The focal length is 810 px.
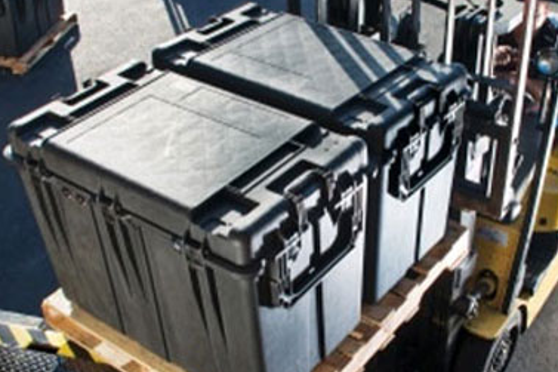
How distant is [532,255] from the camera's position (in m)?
4.96

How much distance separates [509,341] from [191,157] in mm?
3082

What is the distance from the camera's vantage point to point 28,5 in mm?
8717

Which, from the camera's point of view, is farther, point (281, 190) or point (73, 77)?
point (73, 77)

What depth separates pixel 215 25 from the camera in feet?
11.7

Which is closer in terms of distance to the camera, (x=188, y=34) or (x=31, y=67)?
(x=188, y=34)

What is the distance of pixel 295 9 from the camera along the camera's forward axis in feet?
12.9

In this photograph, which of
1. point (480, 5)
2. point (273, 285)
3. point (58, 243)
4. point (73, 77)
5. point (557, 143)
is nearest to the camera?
point (273, 285)

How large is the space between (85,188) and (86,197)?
31mm

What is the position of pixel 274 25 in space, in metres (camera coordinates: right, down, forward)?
(-0.02, -0.70, 3.51)

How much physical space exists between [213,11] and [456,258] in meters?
6.95

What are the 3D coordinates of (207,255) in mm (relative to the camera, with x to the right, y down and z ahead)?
(-217, 212, 2498)

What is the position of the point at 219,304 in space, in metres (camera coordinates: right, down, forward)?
(-0.19, 0.38, 2.66)

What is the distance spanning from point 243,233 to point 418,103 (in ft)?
3.08

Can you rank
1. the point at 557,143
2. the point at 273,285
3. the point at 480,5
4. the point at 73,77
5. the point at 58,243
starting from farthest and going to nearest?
1. the point at 73,77
2. the point at 557,143
3. the point at 480,5
4. the point at 58,243
5. the point at 273,285

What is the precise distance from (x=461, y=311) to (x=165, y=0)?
23.4 feet

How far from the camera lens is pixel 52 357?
150 inches

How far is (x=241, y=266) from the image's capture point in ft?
8.06

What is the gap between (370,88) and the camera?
305cm

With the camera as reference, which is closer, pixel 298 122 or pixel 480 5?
pixel 298 122

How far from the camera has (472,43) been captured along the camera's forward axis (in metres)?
3.73

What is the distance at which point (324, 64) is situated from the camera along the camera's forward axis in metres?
3.19

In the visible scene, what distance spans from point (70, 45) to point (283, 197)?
24.6 ft
